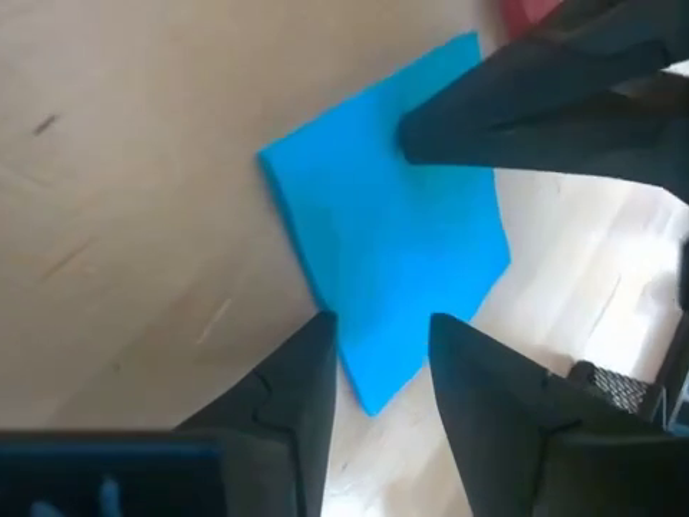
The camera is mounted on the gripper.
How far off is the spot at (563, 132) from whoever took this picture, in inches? 3.9
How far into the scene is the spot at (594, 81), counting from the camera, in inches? 3.7
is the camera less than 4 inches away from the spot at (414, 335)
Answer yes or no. No.
